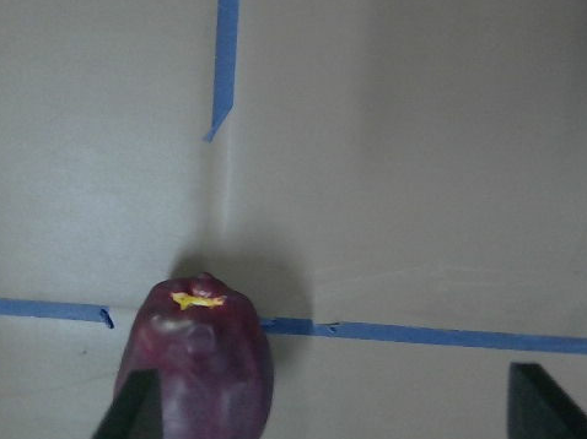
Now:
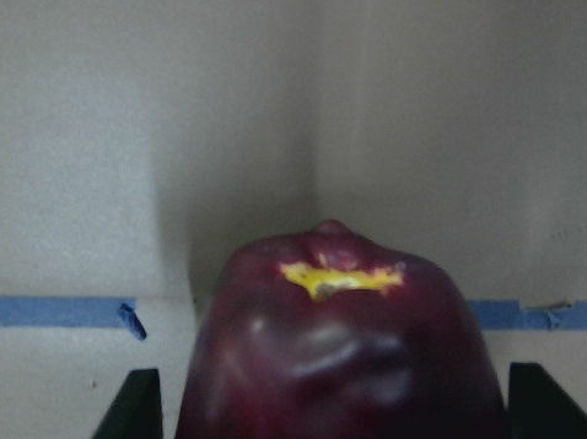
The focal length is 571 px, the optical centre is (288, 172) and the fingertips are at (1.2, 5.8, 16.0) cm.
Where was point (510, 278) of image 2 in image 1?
[306, 307]
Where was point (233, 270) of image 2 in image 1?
[151, 294]
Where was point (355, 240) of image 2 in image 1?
[214, 283]
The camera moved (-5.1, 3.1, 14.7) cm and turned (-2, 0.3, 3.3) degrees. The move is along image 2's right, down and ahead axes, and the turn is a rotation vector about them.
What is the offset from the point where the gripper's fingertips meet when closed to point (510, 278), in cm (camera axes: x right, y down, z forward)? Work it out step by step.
Match in image 1: (306, 307)
Lens distortion: small
Without the rotation = (306, 307) rotated by (2, -0.3, -3.3) degrees = (310, 285)
Parallax in x = 310 - 510 = -200 px
Pixels from centre = 310 - 288 = 22 px
Depth = (focal length × move right - pixels from centre × move ahead) / parallax = (571 × (-5.1) - 22 × 14.7) / (-200) = (-2912.1 - 323.4) / (-200) = -3235.5 / (-200) = 16.2 cm
Right of the camera = (x - centre x) × depth / focal length = (510 - 288) × 16.2 / 571 = 6.3 cm
Down from the camera = (y - centre y) × depth / focal length = (278 - 172) × 16.2 / 571 = 3.0 cm
From the fingertips = (right, down, depth) - fingertips = (6.3, 3.0, 16.2) - (1.2, 5.8, 16.0) = (5.1, -2.8, 0.2) cm
Between the fingers? no
